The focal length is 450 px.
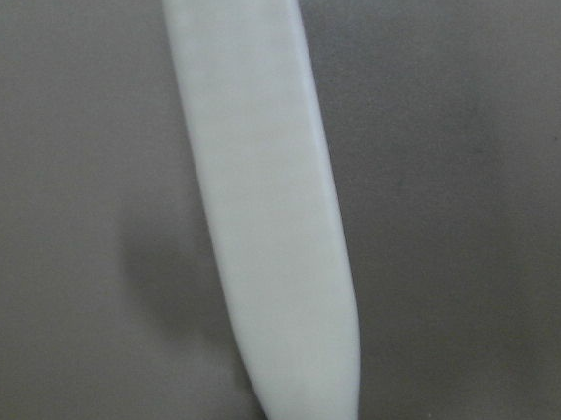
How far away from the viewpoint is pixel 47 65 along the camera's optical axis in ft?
0.625

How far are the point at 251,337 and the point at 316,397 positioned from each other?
0.112 ft

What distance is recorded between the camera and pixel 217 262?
18.4 centimetres

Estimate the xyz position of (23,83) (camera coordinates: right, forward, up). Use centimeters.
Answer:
(-10.9, 19.1, 5.4)

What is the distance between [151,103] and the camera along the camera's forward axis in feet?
0.623

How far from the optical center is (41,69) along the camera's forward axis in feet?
0.625

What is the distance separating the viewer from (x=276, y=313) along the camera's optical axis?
0.571ft

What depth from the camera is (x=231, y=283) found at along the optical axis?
0.179 metres

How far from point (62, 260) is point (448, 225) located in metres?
0.165

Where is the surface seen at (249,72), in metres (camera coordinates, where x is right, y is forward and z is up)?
(-0.012, 0.173, 0.052)

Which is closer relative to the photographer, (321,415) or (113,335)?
(321,415)

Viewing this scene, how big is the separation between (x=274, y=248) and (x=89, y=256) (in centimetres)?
8.3

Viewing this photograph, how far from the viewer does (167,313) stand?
0.637ft

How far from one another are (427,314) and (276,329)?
65 mm

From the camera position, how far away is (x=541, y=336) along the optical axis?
0.190m

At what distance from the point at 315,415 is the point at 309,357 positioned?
2.3cm

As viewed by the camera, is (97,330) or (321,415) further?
(97,330)

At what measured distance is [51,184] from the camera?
0.634 ft

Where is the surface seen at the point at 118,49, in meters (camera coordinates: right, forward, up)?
(-0.067, 0.189, 0.067)

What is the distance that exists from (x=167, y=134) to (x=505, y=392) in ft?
0.587
